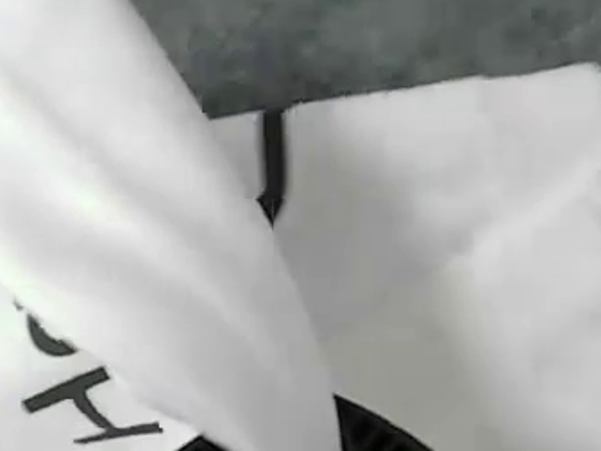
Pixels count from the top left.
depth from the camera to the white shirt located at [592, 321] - 5.9 in
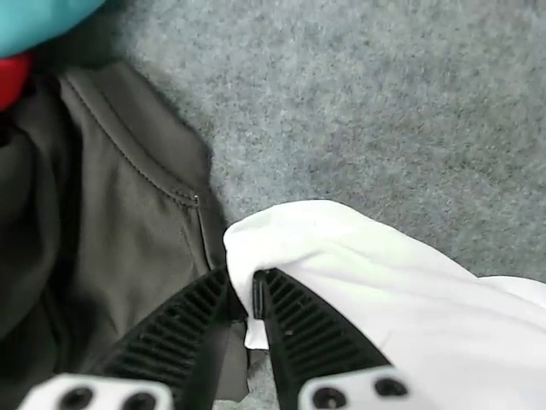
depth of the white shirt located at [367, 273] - 5.7 in
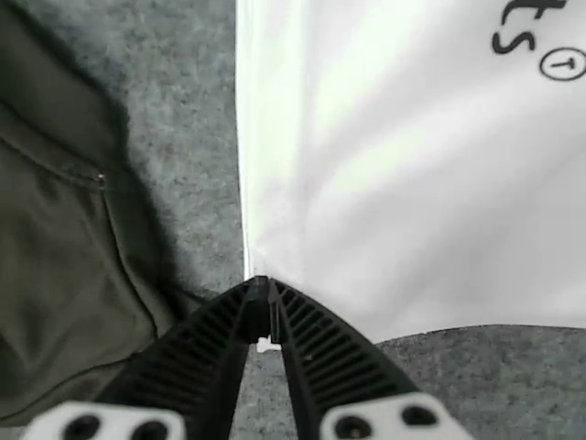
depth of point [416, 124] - 4.9 in
